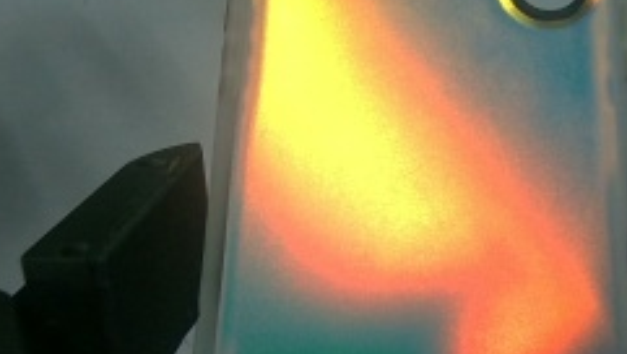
Out of the spot at pixel (x=490, y=105) and the spot at pixel (x=79, y=157), which is closer in?
Answer:
The spot at pixel (x=490, y=105)
What's the depth of the spot at pixel (x=266, y=316) in this frame?
Answer:
8.0 centimetres
what is distance of the spot at pixel (x=513, y=188) to the camera
Answer:
7.9 centimetres
